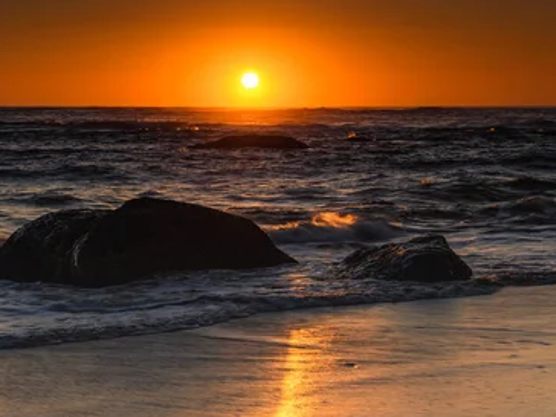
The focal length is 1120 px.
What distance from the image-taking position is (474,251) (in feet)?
51.0

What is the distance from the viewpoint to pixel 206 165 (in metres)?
38.7

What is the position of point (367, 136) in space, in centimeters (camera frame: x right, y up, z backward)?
(544, 437, -6838)

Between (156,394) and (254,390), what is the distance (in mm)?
610

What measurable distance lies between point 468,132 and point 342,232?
58.9 metres

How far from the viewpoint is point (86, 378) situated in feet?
24.3

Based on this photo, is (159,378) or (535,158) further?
(535,158)

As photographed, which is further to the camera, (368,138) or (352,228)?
(368,138)

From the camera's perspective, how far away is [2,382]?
285 inches

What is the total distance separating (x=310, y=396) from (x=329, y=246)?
966 centimetres

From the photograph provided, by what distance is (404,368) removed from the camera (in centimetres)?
762

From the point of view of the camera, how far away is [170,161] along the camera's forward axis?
4113 cm

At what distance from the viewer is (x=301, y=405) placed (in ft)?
21.5

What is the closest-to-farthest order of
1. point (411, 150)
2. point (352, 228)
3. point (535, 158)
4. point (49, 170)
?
point (352, 228)
point (49, 170)
point (535, 158)
point (411, 150)

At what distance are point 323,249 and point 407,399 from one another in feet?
30.7

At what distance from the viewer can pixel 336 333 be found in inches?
362

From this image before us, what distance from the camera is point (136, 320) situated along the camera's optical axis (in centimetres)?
973

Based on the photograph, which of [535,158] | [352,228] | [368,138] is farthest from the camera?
[368,138]

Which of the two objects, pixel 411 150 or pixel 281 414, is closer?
pixel 281 414

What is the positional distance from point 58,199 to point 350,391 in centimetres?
1766

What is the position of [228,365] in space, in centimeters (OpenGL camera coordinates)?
(-35, -110, -786)

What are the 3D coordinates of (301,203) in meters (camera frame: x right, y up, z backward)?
(0.50, 0.10, -23.83)

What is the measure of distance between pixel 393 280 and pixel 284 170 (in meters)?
24.4
